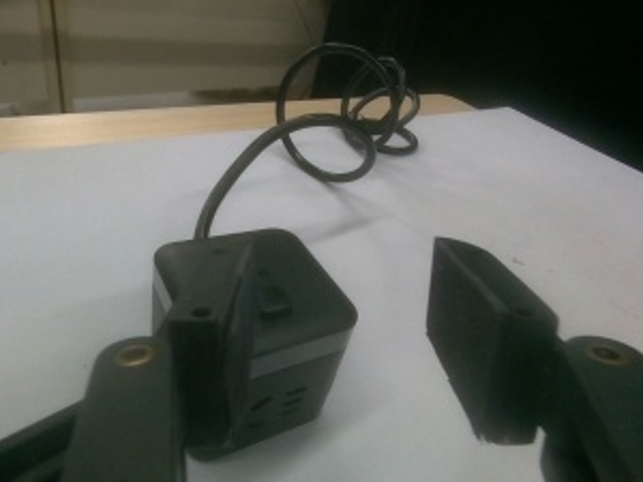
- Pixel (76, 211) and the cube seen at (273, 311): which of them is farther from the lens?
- Pixel (76, 211).
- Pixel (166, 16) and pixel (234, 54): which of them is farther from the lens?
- Pixel (234, 54).
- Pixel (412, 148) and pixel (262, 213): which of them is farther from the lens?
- Pixel (412, 148).
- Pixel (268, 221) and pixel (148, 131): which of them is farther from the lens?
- Pixel (148, 131).
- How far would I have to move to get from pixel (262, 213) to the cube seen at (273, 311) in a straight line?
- 0.160 m.
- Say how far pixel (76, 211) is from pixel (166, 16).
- 1.326 m.
